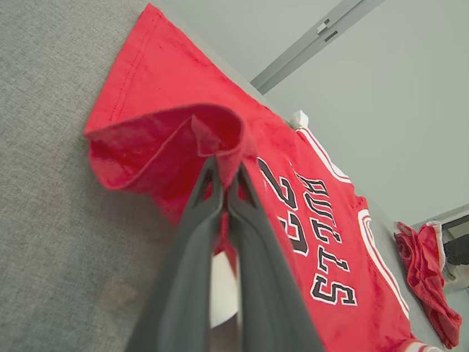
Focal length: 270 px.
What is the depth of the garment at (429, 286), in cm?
42.7
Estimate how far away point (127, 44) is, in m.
0.218
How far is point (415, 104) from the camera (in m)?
0.760
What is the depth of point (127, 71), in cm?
20.2
